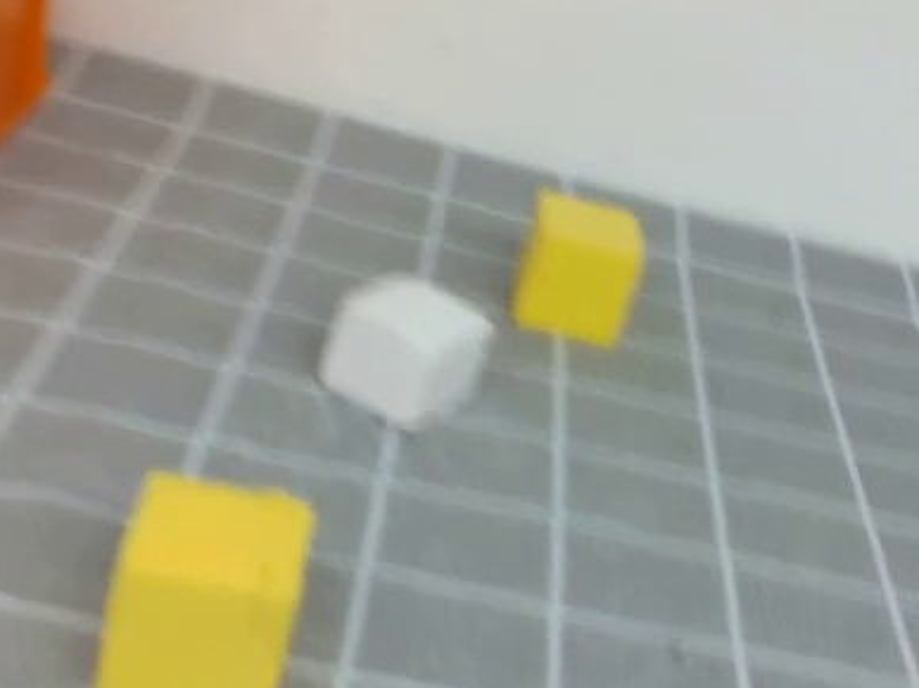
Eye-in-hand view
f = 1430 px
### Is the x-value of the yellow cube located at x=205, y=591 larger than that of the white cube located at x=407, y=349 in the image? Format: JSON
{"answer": "no"}

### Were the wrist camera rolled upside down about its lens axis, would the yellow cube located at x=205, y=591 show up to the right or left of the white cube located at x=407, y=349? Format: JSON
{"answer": "right"}

